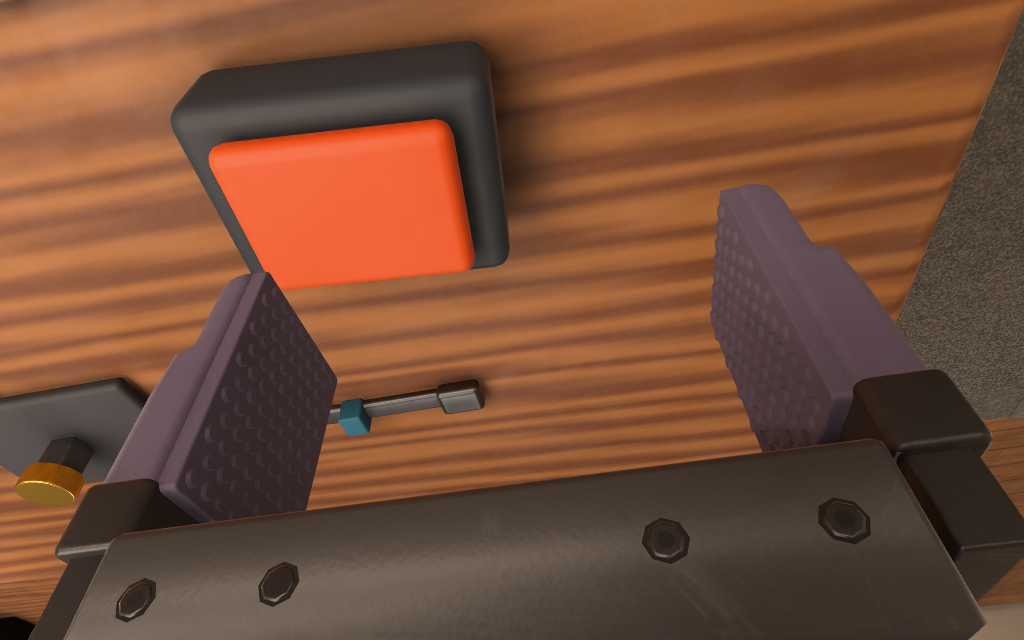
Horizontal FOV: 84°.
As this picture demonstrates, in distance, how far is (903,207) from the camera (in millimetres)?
303

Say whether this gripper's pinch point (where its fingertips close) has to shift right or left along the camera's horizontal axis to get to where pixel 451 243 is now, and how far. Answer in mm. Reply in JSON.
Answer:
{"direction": "left", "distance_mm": 23}

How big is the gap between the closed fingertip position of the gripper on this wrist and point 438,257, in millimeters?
113

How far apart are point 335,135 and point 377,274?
6.1 cm

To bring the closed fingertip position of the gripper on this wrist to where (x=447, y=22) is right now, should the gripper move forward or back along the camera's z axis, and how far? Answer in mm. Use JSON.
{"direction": "forward", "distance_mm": 97}

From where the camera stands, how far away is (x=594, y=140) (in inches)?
10.52

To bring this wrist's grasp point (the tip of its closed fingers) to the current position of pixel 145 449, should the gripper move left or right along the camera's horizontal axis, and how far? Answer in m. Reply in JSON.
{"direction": "left", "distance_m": 0.057}

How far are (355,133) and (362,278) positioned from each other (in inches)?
2.54

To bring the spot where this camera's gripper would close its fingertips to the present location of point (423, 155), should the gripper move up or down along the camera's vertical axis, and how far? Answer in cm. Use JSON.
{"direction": "up", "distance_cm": 5.4}

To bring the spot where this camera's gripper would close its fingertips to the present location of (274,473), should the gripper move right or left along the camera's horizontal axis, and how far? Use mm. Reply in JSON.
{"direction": "left", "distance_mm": 44}

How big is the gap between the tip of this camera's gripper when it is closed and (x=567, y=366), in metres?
0.26

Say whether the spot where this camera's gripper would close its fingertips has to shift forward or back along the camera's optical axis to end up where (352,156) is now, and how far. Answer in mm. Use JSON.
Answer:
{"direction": "forward", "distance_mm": 73}

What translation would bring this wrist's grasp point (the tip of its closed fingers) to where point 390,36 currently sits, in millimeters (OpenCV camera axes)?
(-47, -109, 100)

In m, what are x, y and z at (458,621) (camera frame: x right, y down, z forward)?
(-0.005, 0.031, 0.058)

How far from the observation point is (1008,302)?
144.9 centimetres

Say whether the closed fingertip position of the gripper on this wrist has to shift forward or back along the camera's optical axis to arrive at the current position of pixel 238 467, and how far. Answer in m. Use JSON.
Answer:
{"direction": "back", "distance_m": 0.030}

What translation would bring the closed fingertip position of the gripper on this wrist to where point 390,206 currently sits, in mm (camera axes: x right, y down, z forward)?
(-45, -38, 89)

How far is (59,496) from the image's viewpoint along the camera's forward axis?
0.38m

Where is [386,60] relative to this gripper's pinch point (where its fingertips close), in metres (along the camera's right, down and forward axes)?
(-0.046, -0.094, 0.088)

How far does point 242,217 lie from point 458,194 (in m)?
0.08
